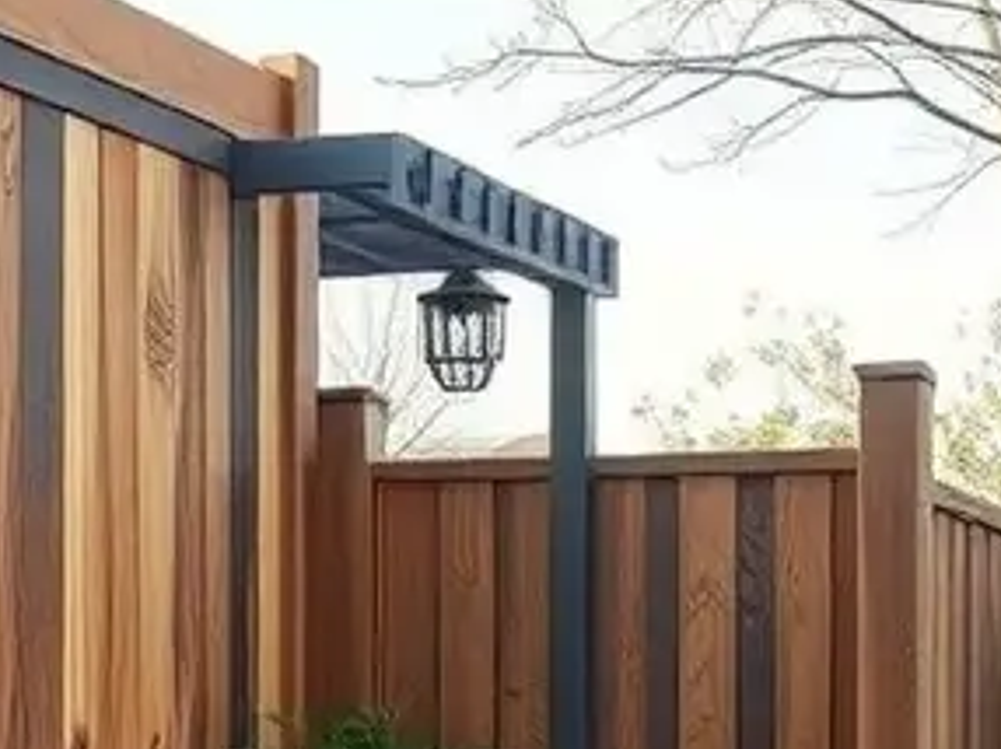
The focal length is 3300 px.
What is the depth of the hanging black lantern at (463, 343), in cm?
618.0
